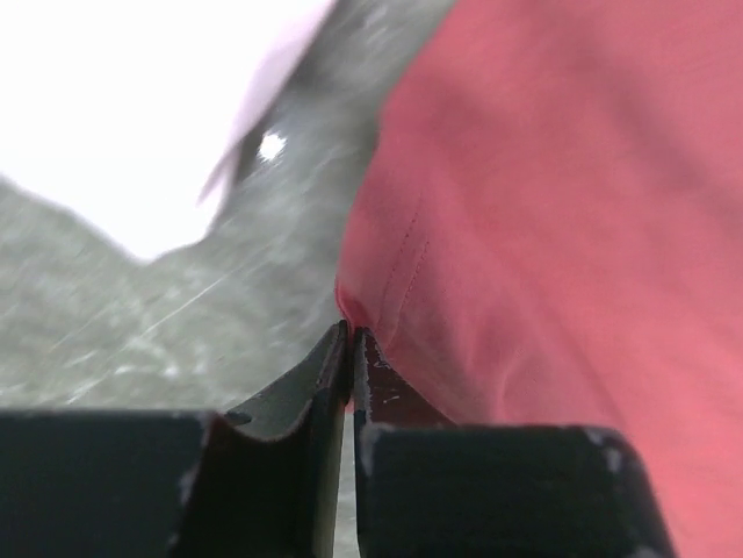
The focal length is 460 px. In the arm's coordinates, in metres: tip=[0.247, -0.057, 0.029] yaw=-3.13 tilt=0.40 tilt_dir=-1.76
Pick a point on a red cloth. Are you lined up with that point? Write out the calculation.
Red cloth: at (542, 252)
Going straight down, the gripper lands at: (349, 307)
Error right in the image: about 0.067 m
Error up in the image: about 0.021 m
Image right, in the arm's axes = (cos(yaw), sin(yaw)) = (cos(-3.13), sin(-3.13)) = (-1.000, -0.012)
Image up, in the arm's axes = (-sin(yaw), cos(yaw)) = (0.012, -1.000)
Move = error right * image right + error up * image up = 0.067 * (-1.000, -0.012) + 0.021 * (0.012, -1.000) = (-0.067, -0.022) m
Target = tip + move = (0.247, -0.057) + (-0.067, -0.022) = (0.180, -0.079) m
Distance to move = sqrt((-0.067)^2 + (-0.022)^2) = 0.071 m
Lined up (within 0.02 m)? 0.071 >= 0.02, so no
